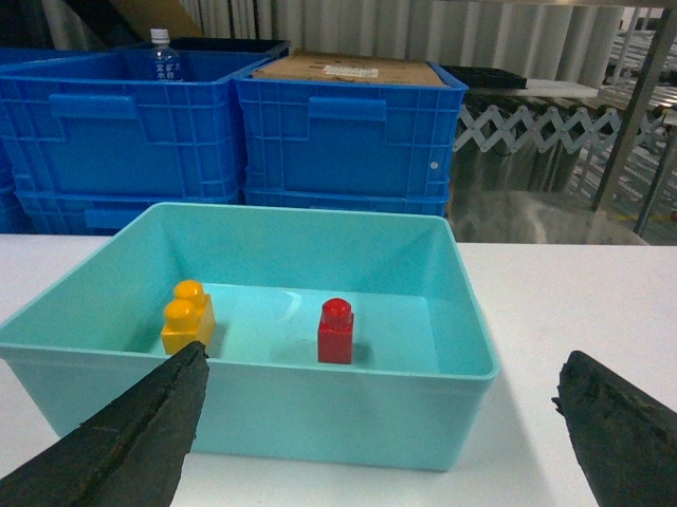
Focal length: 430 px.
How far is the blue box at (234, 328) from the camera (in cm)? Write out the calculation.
Real span ≈ 30.7 cm
Opposite edges: (18, 312), (493, 348)
Apparent span = √((493 − 18)² + (348 − 312)²) = 476 px
Depth = focal length × real span / apparent span = 430 × 30.7 / 476 = 27.7 cm
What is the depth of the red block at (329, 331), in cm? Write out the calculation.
Real span ≈ 3.0 cm
Opposite edges: (317, 331), (352, 331)
Apparent span = 352 − 317 = 35 px
Depth = focal length × real span / apparent span = 430 × 3.0 / 35 = 36.9 cm
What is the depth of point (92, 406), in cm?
27.6
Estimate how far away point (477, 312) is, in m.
0.299
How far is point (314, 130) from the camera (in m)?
0.586
